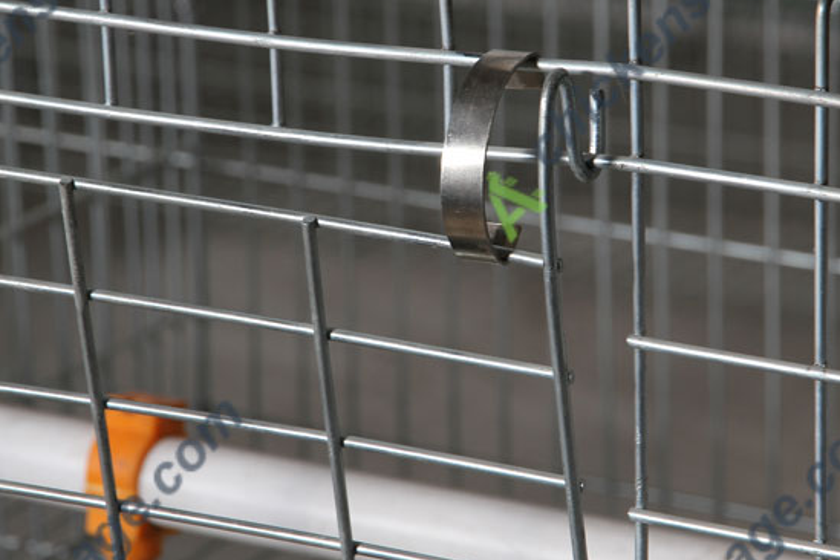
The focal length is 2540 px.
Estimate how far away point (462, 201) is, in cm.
61.8
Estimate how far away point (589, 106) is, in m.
0.626
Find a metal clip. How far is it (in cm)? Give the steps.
Location: (478, 143)
Edge pixels: (453, 250), (537, 54)
Apparent size = sqrt((537 - 453)**2 + (250 - 54)**2) = 213 px
Physical size ~ 5.2 cm
Depth = focal length * physical size / apparent size = 2540 * 5.2 / 213 = 62.0 cm
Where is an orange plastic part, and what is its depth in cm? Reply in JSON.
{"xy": [126, 485], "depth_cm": 79.6}
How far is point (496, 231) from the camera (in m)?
0.633
